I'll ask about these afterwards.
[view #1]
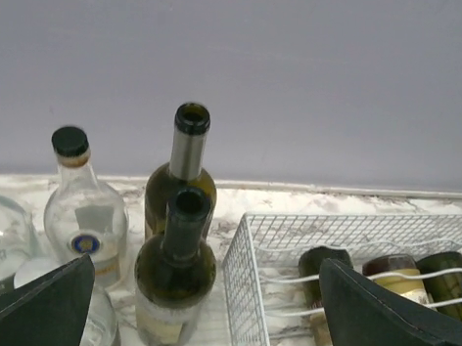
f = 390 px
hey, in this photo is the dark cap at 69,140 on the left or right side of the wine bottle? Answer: left
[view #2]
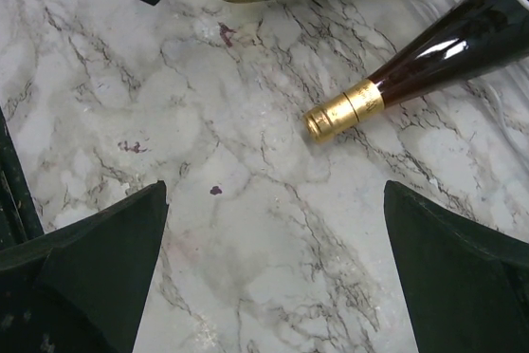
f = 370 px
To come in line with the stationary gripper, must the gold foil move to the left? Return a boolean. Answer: True
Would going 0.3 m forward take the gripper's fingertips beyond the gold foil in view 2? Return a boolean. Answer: True
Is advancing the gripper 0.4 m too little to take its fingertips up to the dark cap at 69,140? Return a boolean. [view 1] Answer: False
